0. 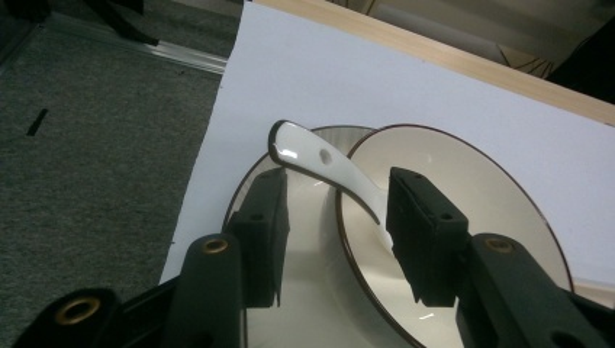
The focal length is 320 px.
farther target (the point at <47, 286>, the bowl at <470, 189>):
the point at <47, 286>
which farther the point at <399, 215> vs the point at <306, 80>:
the point at <306, 80>
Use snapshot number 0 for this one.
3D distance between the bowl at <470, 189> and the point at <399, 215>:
10.7 centimeters
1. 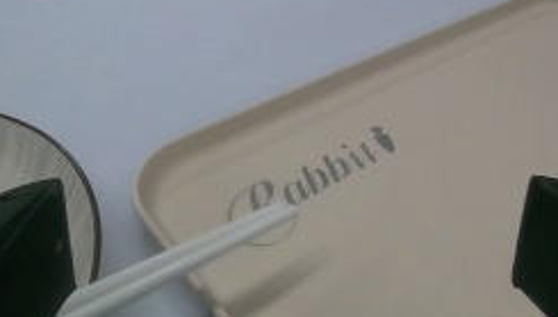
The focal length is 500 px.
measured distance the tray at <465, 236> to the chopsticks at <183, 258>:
12.2 centimeters
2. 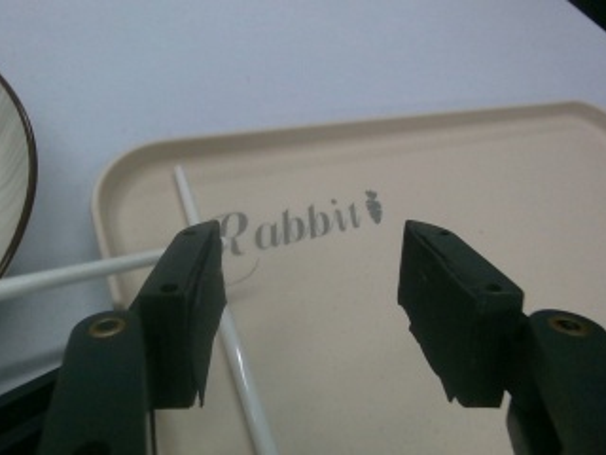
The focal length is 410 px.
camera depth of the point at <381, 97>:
27.1 centimeters
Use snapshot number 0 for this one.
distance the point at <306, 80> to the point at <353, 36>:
9.9 centimeters
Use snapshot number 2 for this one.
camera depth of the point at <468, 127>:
27.5 centimeters
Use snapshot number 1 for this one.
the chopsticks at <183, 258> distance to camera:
15.0 centimeters
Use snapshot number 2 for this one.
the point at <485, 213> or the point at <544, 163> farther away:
the point at <544, 163>
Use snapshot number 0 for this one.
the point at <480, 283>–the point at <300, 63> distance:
25.5 centimeters
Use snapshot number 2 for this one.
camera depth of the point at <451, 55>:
33.9 centimeters
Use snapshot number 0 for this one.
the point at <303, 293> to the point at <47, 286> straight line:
82.5 centimeters
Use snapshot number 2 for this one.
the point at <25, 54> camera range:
19.1 centimeters
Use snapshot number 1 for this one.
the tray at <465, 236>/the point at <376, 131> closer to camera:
the tray at <465, 236>
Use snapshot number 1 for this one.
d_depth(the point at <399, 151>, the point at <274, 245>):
5.0 centimeters
